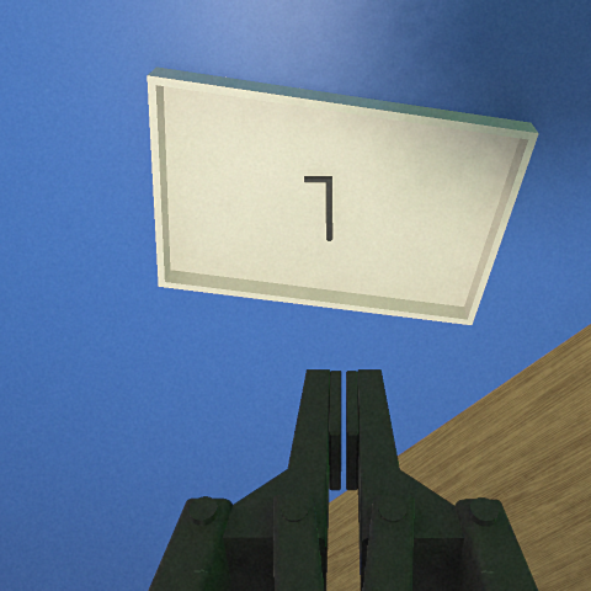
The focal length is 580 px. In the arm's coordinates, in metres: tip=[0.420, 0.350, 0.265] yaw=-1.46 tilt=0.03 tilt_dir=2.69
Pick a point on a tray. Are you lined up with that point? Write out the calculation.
Tray: pixel (387, 196)
Going straight down, the gripper lands at: (350, 72)
Error right in the picture ≈ 0.025 m
Error up in the picture ≈ -0.081 m
Picture right, in the arm's axes = (cos(yaw), sin(yaw)) = (cos(-1.46), sin(-1.46)) = (0.111, -0.994)
Picture up, in the arm's axes = (-sin(yaw), cos(yaw)) = (0.994, 0.111)
Move = error right × picture right + error up × picture up = 0.025 × (0.111, -0.994) + (-0.081) × (0.994, 0.111) = (-0.078, -0.034) m
Goal = tip + move = (0.420, 0.350) + (-0.078, -0.034) = (0.342, 0.316) m
Length of the move = √((-0.078)² + (-0.034)²) = 0.085 m
Lined up (within 0.02 m)? 0.085 ≥ 0.02, so no
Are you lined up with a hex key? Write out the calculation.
Hex key: pixel (328, 200)
Going straight down, the gripper lands at: (350, 72)
Error right in the picture ≈ -0.015 m
Error up in the picture ≈ -0.083 m
Picture right, in the arm's axes = (cos(yaw), sin(yaw)) = (cos(-1.46), sin(-1.46)) = (0.111, -0.994)
Picture up, in the arm's axes = (-sin(yaw), cos(yaw)) = (0.994, 0.111)
Move = error right × picture right + error up × picture up = -0.015 × (0.111, -0.994) + (-0.083) × (0.994, 0.111) = (-0.084, 0.006) m
Goal = tip + move = (0.420, 0.350) + (-0.084, 0.006) = (0.336, 0.356) m
Length of the move = √((-0.084)² + 0.006²) = 0.084 m
Lined up (within 0.02 m)? 0.084 ≥ 0.02, so no
